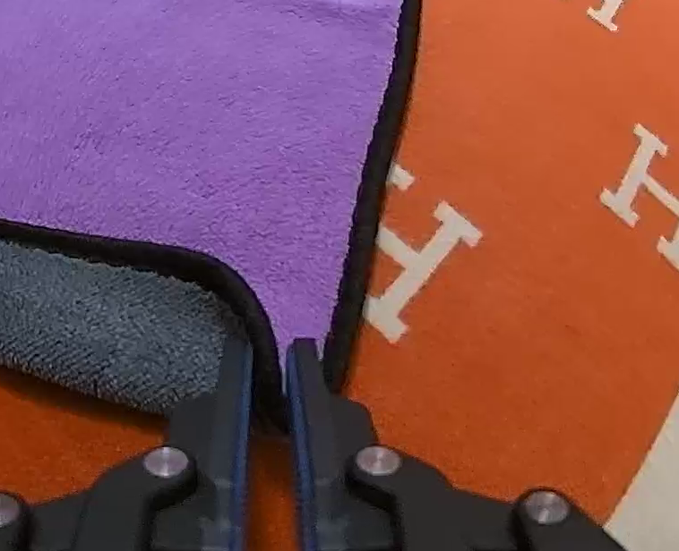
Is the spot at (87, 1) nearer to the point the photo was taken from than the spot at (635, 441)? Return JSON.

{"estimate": false}

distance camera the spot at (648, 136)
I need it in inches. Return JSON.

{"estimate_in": 7.3}

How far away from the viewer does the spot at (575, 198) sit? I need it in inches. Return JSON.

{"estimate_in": 6.8}

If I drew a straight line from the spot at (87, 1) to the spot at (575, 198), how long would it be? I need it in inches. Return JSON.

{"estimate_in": 8.2}

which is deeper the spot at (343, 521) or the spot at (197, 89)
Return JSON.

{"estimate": "spot at (197, 89)"}

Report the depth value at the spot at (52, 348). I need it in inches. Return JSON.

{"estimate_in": 5.3}

